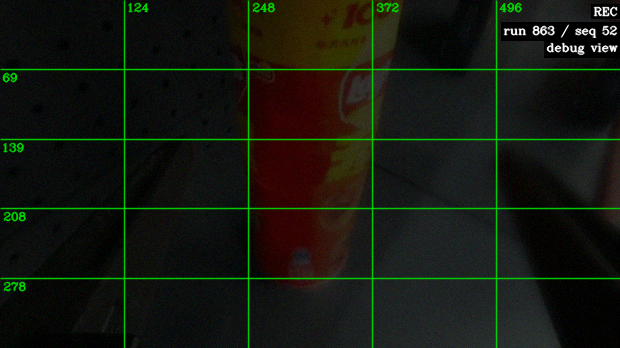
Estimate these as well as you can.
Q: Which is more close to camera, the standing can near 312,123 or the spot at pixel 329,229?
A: the standing can near 312,123
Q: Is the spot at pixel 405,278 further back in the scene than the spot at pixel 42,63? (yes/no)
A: yes
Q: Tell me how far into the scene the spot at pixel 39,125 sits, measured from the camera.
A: roughly 20.0 cm
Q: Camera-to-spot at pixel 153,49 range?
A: roughly 24.4 cm
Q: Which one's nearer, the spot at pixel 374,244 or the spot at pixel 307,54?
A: the spot at pixel 307,54
